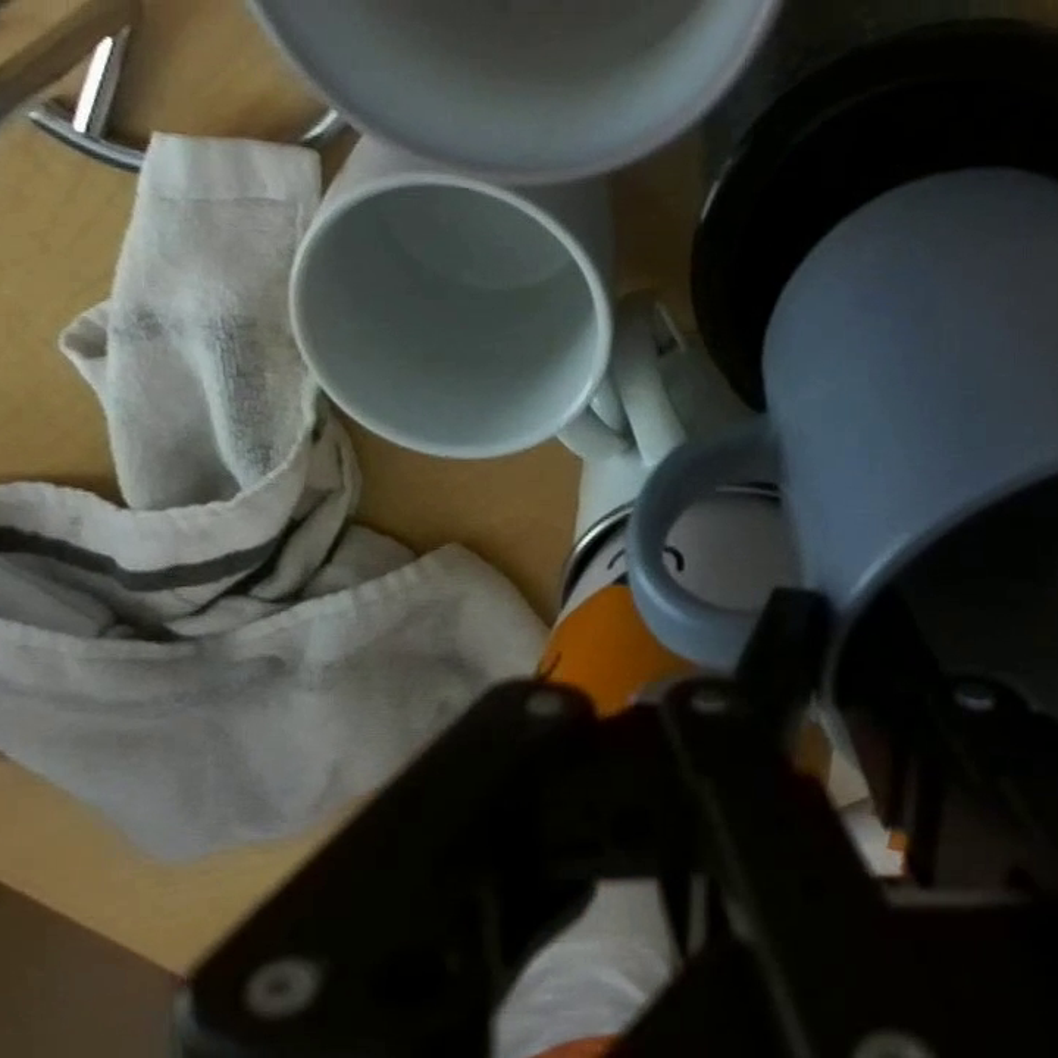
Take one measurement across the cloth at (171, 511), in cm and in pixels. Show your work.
Physical size ≈ 20.2 cm
Edges: (78, 318), (319, 817)
Size in the image = sqrt((319 - 78)^2 + (817 - 318)^2) = 554 px
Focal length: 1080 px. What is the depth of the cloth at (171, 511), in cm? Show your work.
Distance = focal length * physical size / size in the image = 1080 * 20.2 / 554 = 39.4 cm
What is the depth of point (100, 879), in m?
0.592
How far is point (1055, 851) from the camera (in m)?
0.087
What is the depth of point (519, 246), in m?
0.319
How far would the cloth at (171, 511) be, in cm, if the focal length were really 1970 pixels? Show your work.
Distance = focal length * physical size / size in the image = 1970 * 20.2 / 554 = 71.8 cm
